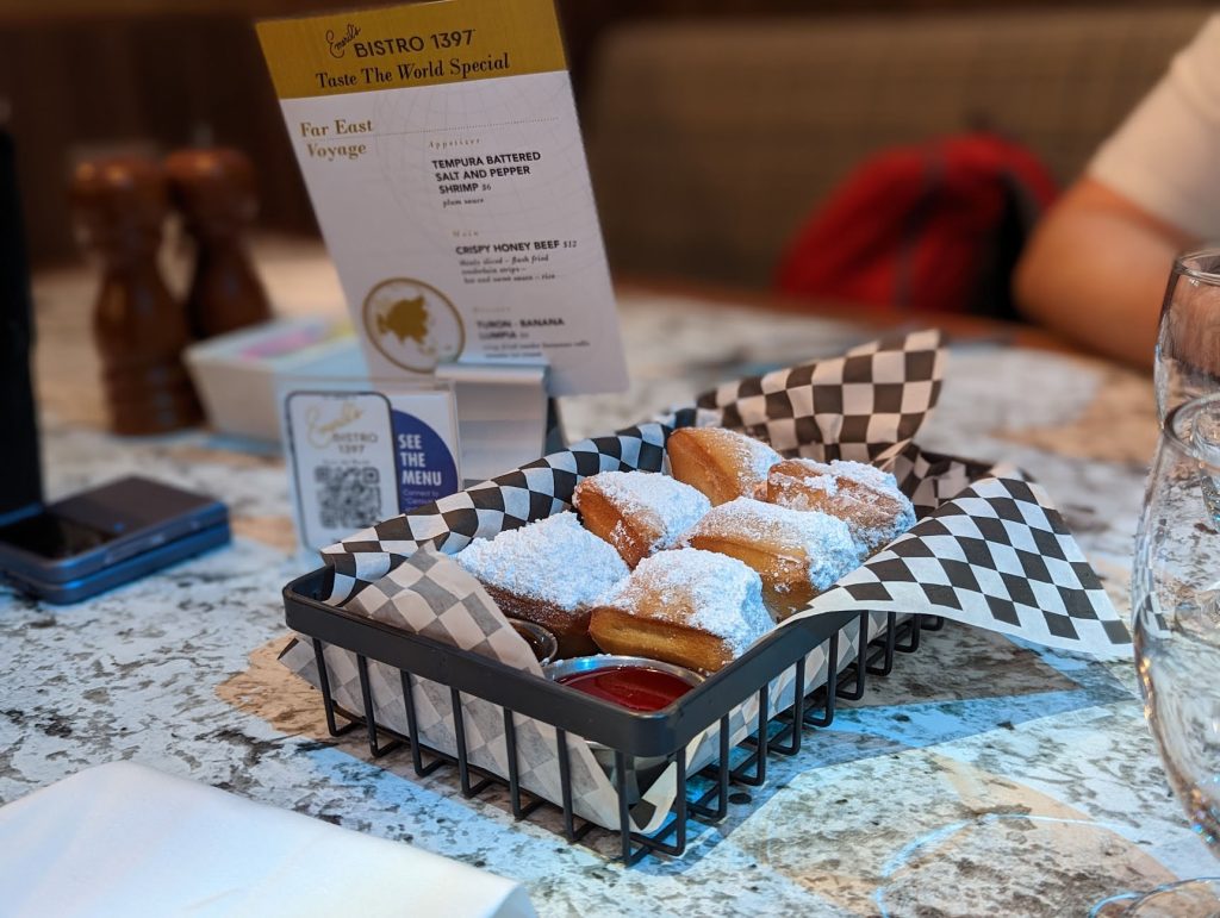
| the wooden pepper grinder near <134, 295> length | 0.16 metres |
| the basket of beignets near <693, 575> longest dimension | 0.28 metres |
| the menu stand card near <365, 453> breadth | 0.08 metres |
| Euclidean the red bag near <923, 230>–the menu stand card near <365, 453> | 0.91 metres |
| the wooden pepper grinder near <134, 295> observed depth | 1.00 metres |
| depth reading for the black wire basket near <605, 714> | 0.55 metres |
